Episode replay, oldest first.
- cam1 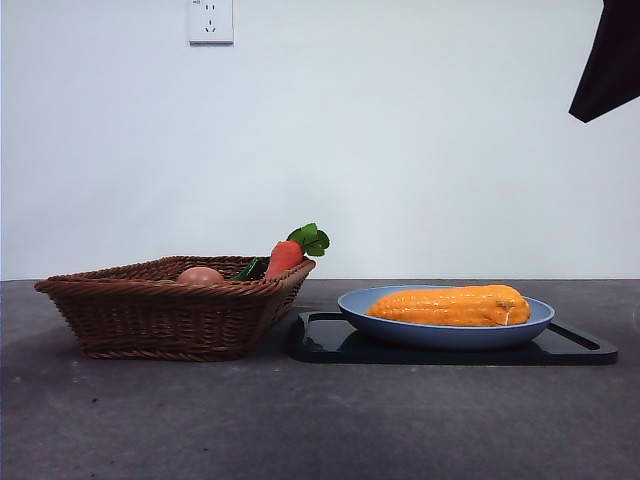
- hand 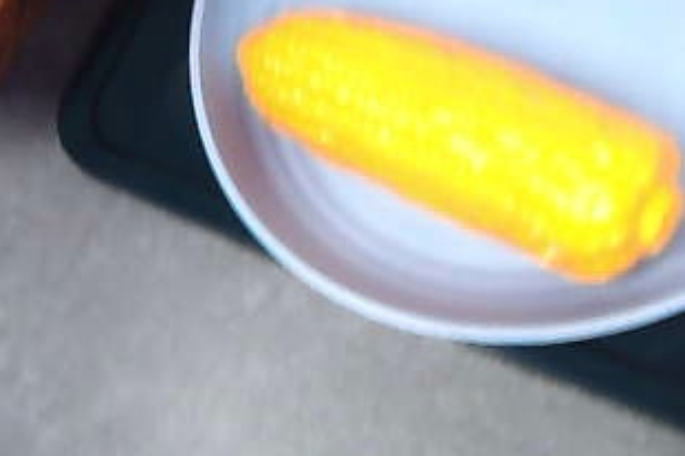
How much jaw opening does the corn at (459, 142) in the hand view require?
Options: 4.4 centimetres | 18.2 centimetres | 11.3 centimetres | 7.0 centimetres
4.4 centimetres
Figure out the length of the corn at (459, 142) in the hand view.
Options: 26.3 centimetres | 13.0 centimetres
13.0 centimetres
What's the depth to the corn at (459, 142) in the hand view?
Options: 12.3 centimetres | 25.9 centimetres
25.9 centimetres
